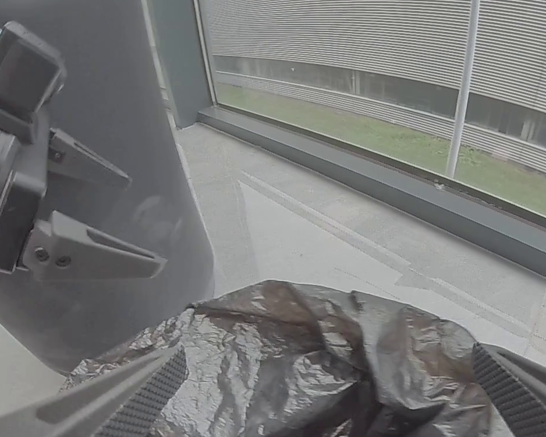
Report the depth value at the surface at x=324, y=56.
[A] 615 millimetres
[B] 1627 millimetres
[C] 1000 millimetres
[A] 615 millimetres
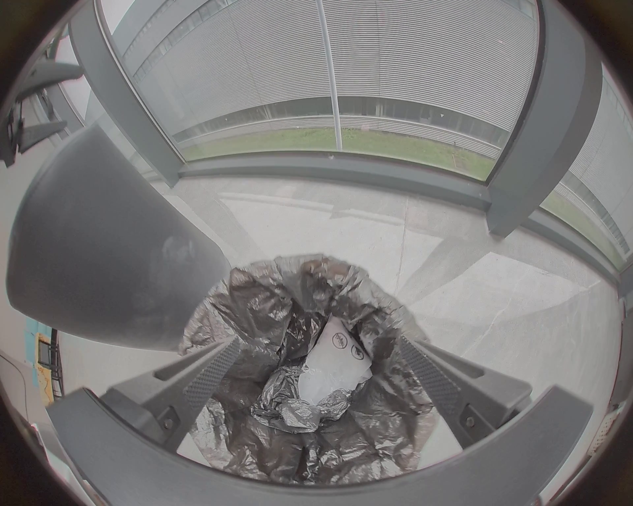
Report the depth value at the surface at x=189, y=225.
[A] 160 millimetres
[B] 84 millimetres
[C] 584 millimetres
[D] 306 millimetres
[D] 306 millimetres
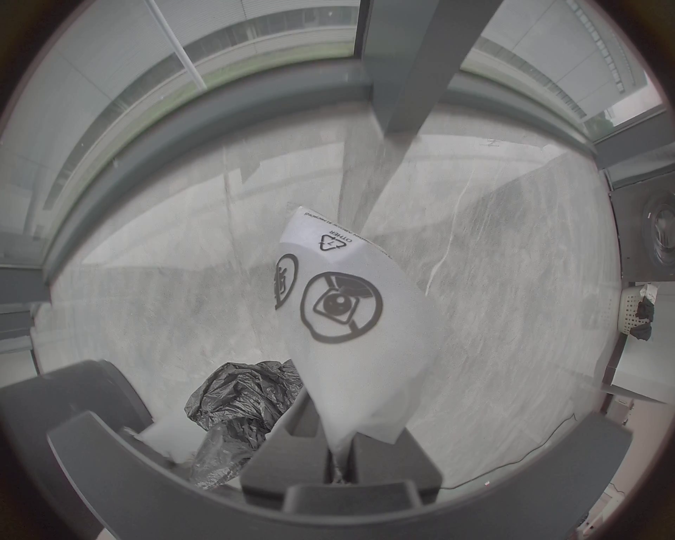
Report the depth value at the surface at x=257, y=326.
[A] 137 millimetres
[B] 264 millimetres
[B] 264 millimetres
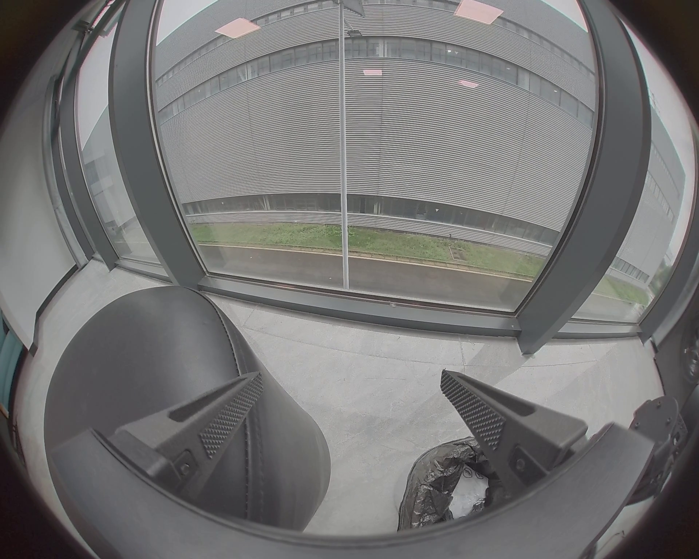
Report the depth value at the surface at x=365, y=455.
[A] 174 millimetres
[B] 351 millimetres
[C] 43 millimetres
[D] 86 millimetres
[B] 351 millimetres
